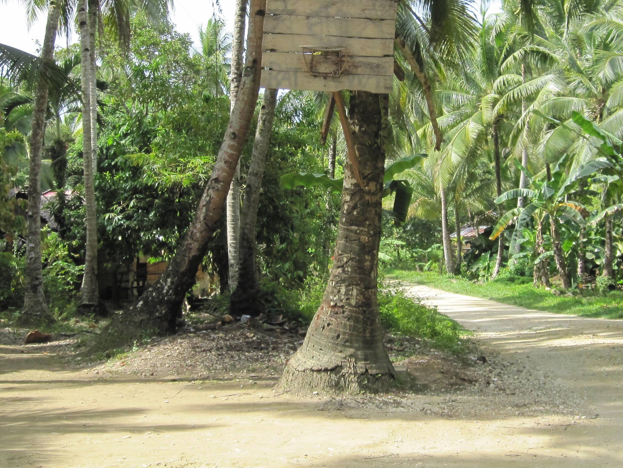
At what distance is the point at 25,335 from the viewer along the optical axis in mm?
11951

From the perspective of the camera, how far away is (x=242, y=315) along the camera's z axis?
10760mm

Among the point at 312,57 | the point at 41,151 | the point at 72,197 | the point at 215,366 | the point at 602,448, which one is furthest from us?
the point at 72,197

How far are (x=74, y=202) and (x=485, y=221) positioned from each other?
25539mm

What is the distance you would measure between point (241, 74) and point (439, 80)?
6593 millimetres

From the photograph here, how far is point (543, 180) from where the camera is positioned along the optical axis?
68.2 feet

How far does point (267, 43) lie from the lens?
20.9ft

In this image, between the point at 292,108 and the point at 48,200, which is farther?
the point at 48,200

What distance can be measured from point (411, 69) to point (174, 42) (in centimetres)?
550

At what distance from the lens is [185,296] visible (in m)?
10.6

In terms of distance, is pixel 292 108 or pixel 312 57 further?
pixel 292 108

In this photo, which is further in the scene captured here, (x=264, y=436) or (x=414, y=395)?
(x=414, y=395)

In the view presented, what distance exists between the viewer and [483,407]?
6523 mm

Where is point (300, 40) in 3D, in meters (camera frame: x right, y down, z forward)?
(-0.09, -1.58, 6.39)

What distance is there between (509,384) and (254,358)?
8.98 ft

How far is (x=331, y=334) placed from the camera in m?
7.05

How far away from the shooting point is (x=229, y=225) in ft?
39.7

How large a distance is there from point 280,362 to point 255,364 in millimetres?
290

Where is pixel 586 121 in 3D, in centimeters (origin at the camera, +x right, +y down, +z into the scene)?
(468, -190, 1326)

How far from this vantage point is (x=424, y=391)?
7058 mm

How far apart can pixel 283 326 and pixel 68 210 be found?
845 cm

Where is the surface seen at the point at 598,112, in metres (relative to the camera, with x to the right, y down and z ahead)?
(8.07, -3.40, 21.88)

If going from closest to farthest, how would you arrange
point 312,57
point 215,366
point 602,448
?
1. point 602,448
2. point 312,57
3. point 215,366
